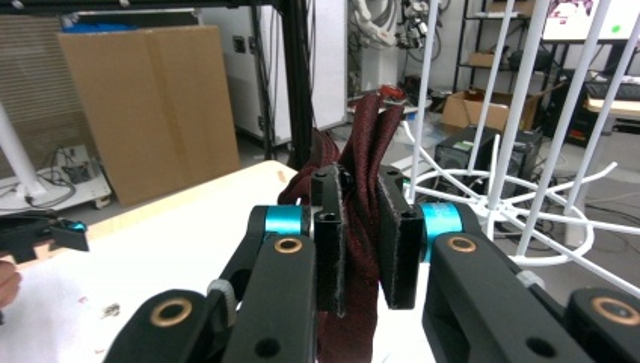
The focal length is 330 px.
From where the picture was taken, the point at [27, 304] is about 41 centimeters away.
Measured in 3D, the distance from the point at [160, 206] to the point at [387, 32] is 262 centimeters.
Measured from the camera, the closer of the point at [387, 32] and the point at [118, 327] is the point at [118, 327].
The camera sees the point at [366, 17] at a depth of 262 centimeters.
The estimated depth of the point at [349, 15] from the camera is 266 centimeters.
The estimated distance from the point at [27, 304] to the point at [107, 304] is 10 centimeters.
Of the point at [160, 206] and the point at [107, 304], the more distant from the viewpoint is the point at [160, 206].
